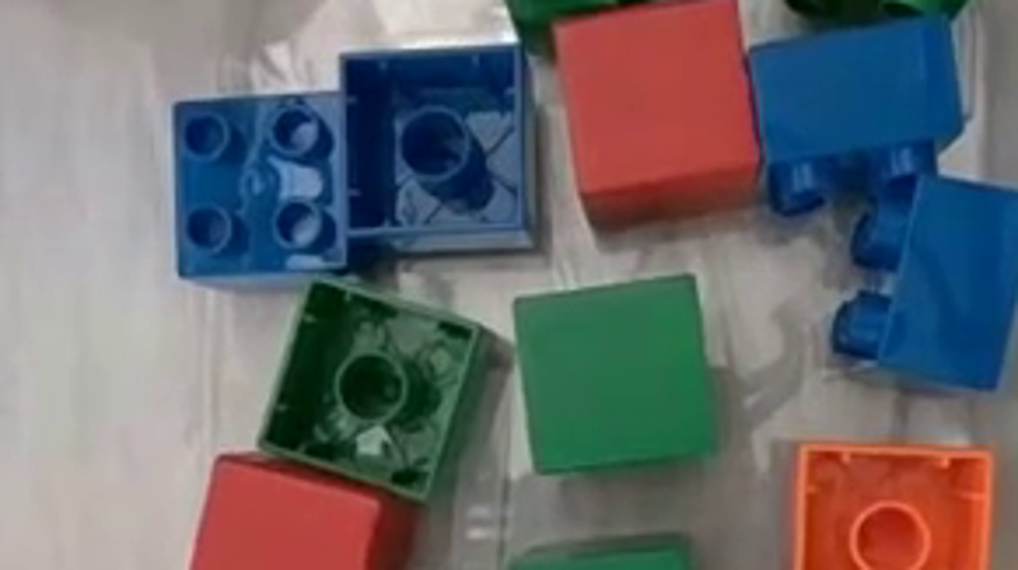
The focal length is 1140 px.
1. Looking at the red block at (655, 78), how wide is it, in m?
0.030 m.
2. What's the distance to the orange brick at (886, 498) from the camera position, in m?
0.193 m.
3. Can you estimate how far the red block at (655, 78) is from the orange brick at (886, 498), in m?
0.080 m.
